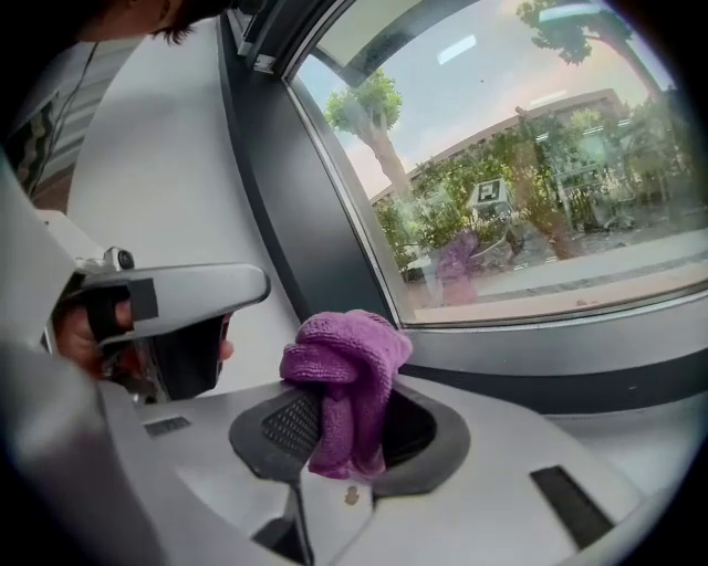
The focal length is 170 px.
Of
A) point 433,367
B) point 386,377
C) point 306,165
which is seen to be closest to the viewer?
point 386,377

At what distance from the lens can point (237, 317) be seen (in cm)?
16.4

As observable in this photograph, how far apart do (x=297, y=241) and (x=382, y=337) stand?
0.471 ft

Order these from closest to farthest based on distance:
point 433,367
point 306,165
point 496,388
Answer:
point 496,388
point 433,367
point 306,165

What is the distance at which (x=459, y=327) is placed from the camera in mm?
193

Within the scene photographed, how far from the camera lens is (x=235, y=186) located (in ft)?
0.57

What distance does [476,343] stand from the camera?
152mm

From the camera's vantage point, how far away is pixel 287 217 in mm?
173

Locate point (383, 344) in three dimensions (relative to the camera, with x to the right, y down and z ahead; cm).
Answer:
(1.5, 2.9, 8.6)

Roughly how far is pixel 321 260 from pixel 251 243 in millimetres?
90

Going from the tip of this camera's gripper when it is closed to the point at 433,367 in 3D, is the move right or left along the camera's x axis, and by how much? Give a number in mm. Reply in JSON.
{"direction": "right", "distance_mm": 87}

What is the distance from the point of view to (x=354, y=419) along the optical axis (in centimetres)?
7.9

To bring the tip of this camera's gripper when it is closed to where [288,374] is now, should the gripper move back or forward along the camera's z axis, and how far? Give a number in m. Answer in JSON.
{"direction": "back", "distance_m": 0.028}

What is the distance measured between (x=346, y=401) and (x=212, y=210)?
9.60 inches

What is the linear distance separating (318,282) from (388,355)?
0.13 m

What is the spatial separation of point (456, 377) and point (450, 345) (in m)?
0.05

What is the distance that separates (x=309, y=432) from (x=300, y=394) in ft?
0.10

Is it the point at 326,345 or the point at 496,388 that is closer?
the point at 326,345

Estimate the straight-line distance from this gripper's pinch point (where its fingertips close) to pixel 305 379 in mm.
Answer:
36

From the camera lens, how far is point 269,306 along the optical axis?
0.616 ft

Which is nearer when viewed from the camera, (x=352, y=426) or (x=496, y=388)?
(x=352, y=426)

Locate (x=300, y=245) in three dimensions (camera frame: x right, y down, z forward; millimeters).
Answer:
(-61, -49, 179)

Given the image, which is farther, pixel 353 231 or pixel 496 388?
pixel 353 231

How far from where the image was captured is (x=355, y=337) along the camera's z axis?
78mm

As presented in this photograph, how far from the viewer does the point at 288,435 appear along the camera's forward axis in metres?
0.06

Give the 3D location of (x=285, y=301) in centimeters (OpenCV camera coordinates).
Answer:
(-8.6, 1.5, 20.1)

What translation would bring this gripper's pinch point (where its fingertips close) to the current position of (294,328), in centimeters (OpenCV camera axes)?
(-6.8, -0.3, 9.6)
